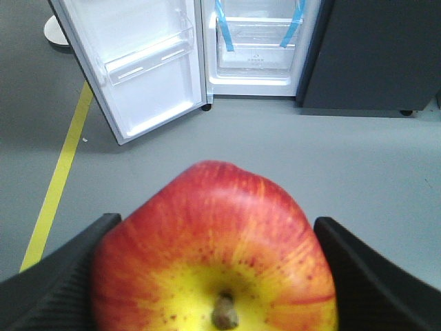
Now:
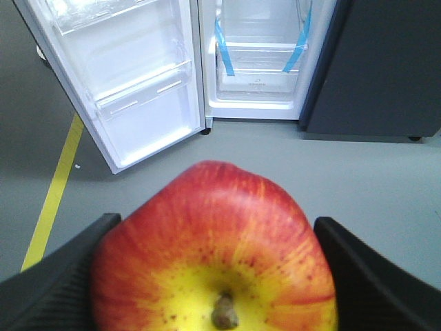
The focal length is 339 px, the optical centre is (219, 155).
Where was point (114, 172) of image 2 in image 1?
[120, 143]
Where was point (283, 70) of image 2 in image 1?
[280, 45]
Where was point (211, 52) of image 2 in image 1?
[212, 27]
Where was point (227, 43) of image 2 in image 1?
[226, 18]
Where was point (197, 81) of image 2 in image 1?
[199, 53]
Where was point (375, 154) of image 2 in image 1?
[368, 127]
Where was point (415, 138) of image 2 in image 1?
[407, 112]
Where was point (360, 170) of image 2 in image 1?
[354, 142]
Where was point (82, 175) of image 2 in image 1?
[89, 148]
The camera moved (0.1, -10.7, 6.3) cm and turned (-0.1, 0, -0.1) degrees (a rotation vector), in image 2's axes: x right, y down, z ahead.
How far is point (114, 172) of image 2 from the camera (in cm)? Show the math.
Same point in image 1: (120, 143)
Lens distortion: small
Corrected for the turn = (120, 143) rotated by (0.1, 0, 0.1) degrees = (120, 142)
Disparity in y = 142 − 172 = -30 px
Pixels from centre = 142 − 155 = -13 px
Depth = (focal length × move down − pixels from centre × move ahead) ÷ disparity = (339 × (-10.7) − (-13) × 6.3) ÷ (-30) = (-3627.3 − (-81.9)) ÷ (-30) = -3545.4 ÷ (-30) = 118.2 cm
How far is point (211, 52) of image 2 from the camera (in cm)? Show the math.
Same point in image 1: (212, 27)
Lens distortion: small
Corrected for the turn = (212, 27) rotated by (0.1, 0, 0.1) degrees = (212, 26)
Disparity in y = 26 − 52 = -26 px
Pixels from centre = 26 − 155 = -129 px
Depth = (focal length × move down − pixels from centre × move ahead) ÷ disparity = (339 × (-10.7) − (-129) × 6.3) ÷ (-26) = (-3627.3 − (-812.7)) ÷ (-26) = -2814.6 ÷ (-26) = 108.3 cm
